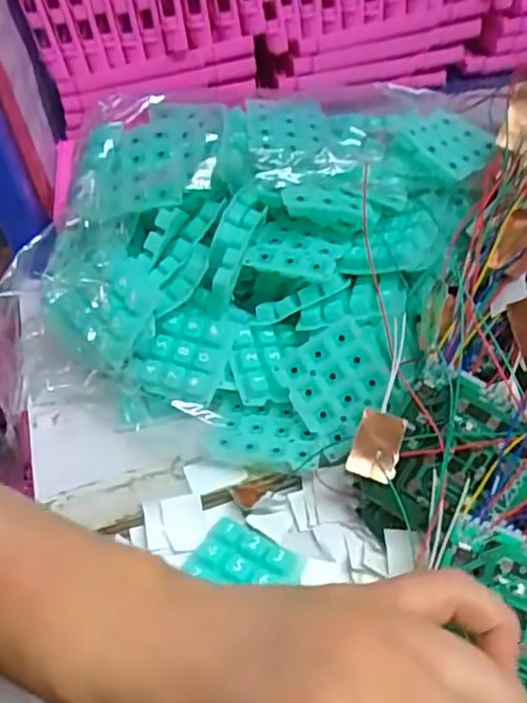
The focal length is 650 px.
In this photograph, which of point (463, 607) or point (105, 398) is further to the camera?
point (105, 398)

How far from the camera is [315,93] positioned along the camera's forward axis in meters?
0.558

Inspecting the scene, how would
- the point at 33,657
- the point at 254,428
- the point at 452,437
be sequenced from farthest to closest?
the point at 254,428
the point at 452,437
the point at 33,657

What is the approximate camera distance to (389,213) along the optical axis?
36.5 centimetres

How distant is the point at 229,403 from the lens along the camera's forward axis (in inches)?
14.47

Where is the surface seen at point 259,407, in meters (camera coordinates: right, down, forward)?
(-0.002, 0.031, 0.353)

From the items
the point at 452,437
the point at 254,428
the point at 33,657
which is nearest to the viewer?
the point at 33,657

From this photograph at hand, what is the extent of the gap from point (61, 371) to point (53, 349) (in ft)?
0.047

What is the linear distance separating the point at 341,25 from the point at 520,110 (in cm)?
25.2

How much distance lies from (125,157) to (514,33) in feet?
1.199

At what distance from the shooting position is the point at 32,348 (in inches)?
14.95

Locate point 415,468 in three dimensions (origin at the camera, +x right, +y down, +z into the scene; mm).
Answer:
(70, 54, 295)

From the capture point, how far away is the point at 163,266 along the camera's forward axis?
0.357m

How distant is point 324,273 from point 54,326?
15.3 centimetres

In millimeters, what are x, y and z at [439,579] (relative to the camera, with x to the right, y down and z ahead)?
(57, 73, 205)

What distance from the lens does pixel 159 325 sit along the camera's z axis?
14.17 inches

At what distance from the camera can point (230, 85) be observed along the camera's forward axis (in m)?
0.556

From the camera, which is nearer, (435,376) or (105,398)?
(435,376)

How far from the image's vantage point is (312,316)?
0.355 m

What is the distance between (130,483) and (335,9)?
40.6 cm

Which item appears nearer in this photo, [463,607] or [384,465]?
[463,607]

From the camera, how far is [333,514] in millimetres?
328

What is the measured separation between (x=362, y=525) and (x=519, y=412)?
0.311ft
